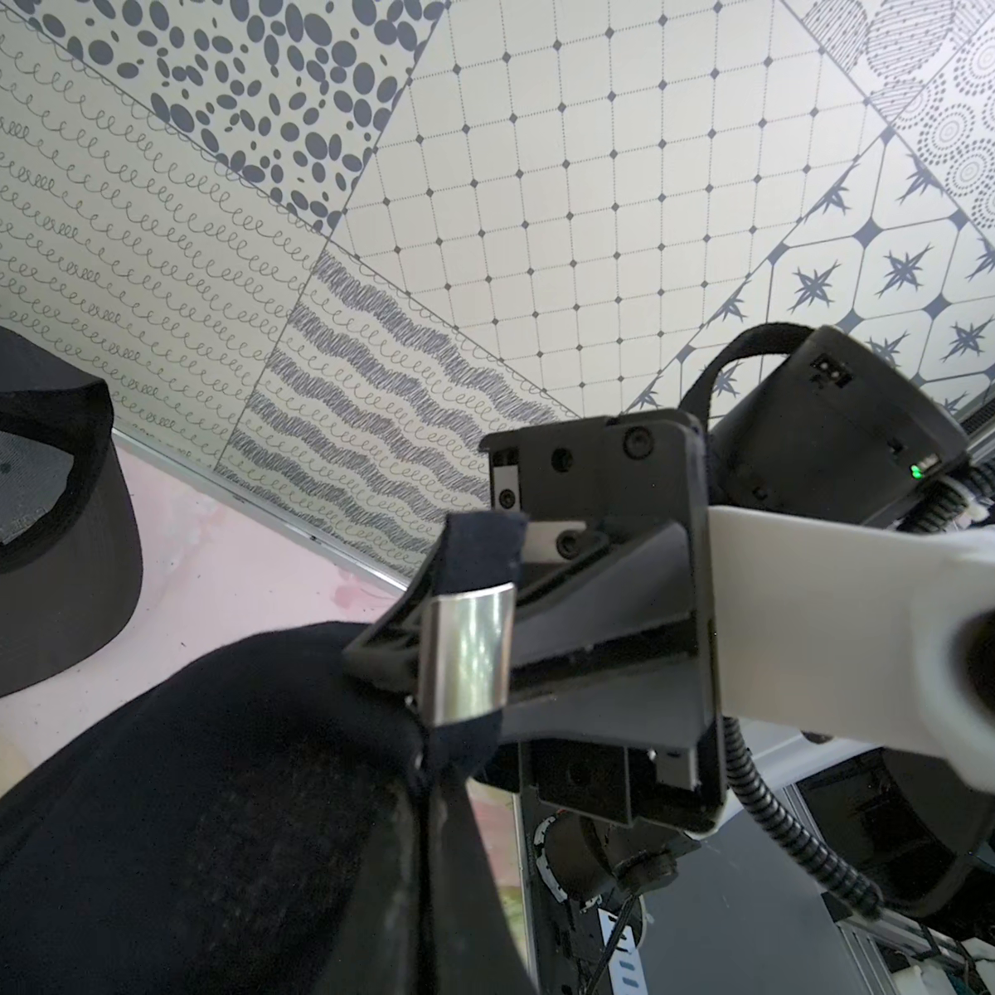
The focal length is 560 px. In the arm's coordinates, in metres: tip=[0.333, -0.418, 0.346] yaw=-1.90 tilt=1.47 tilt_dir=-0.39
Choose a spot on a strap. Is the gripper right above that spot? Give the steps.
Strap: pixel (479, 544)
Going straight down, the gripper lands at: (424, 800)
Gap right in the image ≈ -0.012 m (measured parallel to the ground, though from here the point appears right of the landing spot)
Gap up in the image ≈ 0.018 m
Image right, in the arm's axes = (cos(yaw), sin(yaw)) = (cos(-1.90), sin(-1.90)) = (-0.323, -0.946)
Image up, in the arm's axes = (-sin(yaw), cos(yaw)) = (0.946, -0.323)
Move = gap right × image right + gap up × image up = -0.012 × (-0.323, -0.946) + 0.018 × (0.946, -0.323) = (0.021, 0.006) m
New position = tip + move = (0.333, -0.418) + (0.021, 0.006) = (0.354, -0.412) m
Distance to move = √(0.021² + 0.006²) = 0.022 m
Lined up (within 0.02 m)? 0.022 ≥ 0.02, so no
